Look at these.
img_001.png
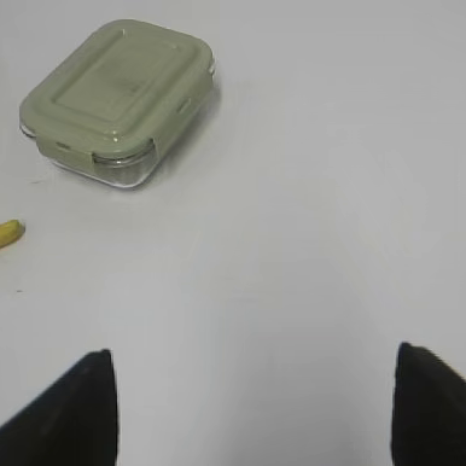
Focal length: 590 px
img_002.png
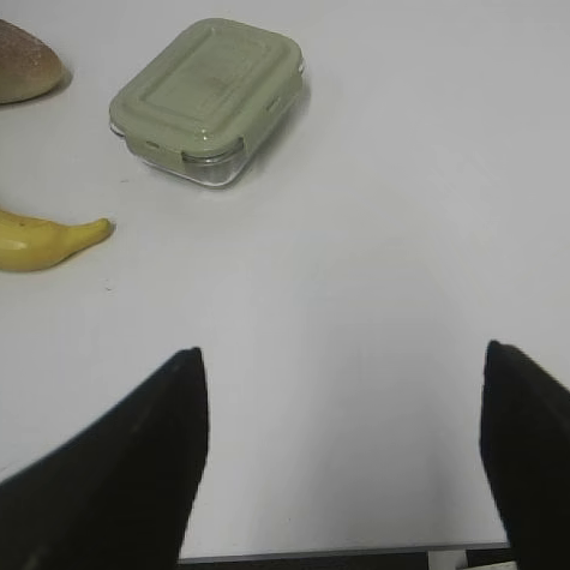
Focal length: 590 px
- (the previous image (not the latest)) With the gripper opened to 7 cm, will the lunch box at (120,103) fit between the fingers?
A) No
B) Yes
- A)
